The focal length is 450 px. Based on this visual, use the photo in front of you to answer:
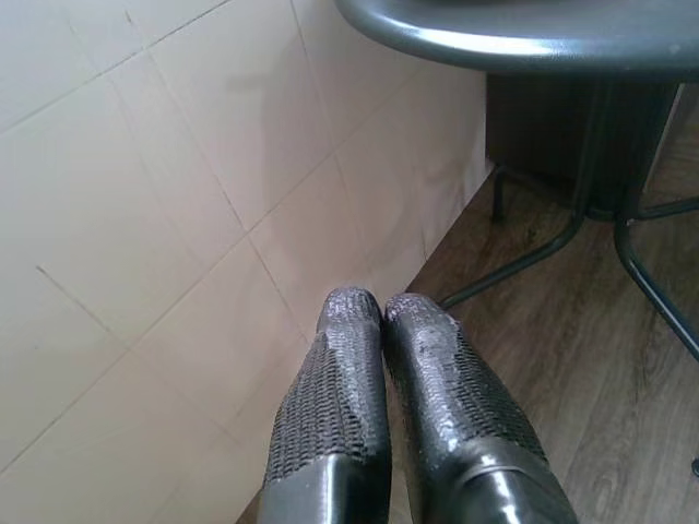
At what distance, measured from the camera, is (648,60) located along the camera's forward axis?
0.226m

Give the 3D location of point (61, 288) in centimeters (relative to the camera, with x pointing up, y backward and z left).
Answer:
(-2.2, -39.5, 26.4)

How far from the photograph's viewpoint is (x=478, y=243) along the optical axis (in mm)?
1010

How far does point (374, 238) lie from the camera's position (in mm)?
800

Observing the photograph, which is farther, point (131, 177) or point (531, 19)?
point (131, 177)

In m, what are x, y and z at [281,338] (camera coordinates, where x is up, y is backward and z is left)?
(-0.116, -0.683, 0.113)

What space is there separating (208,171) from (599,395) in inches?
27.76

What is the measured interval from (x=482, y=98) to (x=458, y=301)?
0.436m

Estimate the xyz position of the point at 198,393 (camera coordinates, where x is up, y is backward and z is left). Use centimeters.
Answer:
(-17.1, -58.2, 20.6)

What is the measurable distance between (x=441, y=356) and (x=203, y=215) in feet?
1.515

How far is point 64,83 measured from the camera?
340 mm

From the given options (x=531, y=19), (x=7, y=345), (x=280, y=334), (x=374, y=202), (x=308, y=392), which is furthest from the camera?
(x=374, y=202)

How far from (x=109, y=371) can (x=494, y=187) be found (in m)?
0.867

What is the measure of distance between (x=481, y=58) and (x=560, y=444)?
0.647m

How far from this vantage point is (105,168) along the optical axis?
387 mm

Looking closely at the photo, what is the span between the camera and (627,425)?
0.705 m

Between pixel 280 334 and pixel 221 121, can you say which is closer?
pixel 221 121

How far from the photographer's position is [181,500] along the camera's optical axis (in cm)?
63.6

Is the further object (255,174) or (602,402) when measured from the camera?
(602,402)

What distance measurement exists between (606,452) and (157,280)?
69.6 cm

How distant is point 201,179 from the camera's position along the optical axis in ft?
1.538

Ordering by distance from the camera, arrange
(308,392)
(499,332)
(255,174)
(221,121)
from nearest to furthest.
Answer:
(308,392), (221,121), (255,174), (499,332)

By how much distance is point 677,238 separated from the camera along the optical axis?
0.912m
